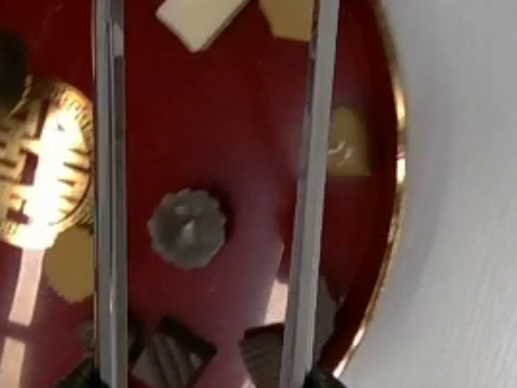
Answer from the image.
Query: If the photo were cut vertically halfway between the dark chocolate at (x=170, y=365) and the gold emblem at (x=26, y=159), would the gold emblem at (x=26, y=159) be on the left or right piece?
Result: left
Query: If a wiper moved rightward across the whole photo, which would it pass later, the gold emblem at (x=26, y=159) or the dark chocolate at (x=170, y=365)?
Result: the dark chocolate
